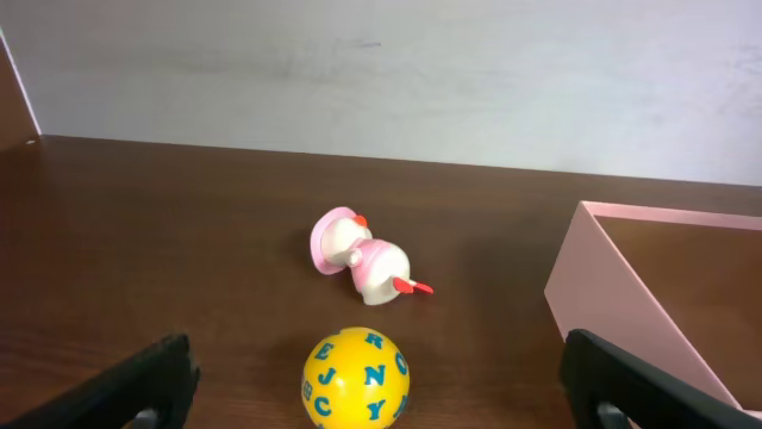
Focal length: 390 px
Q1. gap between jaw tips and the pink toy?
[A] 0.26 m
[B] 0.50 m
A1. A

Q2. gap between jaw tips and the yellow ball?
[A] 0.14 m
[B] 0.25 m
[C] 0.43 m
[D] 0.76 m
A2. A

